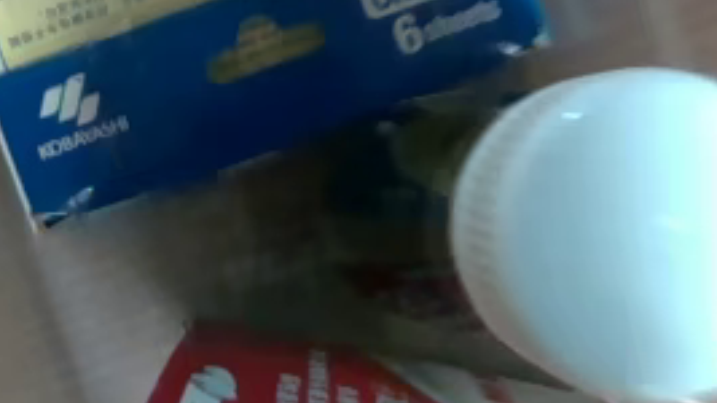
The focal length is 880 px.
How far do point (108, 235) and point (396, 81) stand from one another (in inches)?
2.87

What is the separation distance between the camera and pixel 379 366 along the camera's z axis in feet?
0.565

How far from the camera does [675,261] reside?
0.250ft

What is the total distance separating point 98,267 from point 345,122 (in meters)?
0.068

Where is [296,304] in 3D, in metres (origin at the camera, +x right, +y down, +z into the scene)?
(-0.014, 0.022, 0.188)

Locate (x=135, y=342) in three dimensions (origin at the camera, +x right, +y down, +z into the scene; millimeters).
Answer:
(-49, 31, 187)

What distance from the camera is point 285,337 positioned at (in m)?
0.184

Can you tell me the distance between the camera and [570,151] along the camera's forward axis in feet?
0.255

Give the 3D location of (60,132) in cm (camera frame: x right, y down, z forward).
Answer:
(-5.3, -1.2, 15.1)

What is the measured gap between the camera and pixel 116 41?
0.150 meters

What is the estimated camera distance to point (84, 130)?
0.151 meters

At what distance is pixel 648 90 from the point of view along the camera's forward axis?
77 millimetres

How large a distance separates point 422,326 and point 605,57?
70mm

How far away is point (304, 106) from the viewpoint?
6.08 inches

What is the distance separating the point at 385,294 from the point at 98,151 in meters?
0.070

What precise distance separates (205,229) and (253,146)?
1.54 inches

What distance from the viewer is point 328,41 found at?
6.05 inches
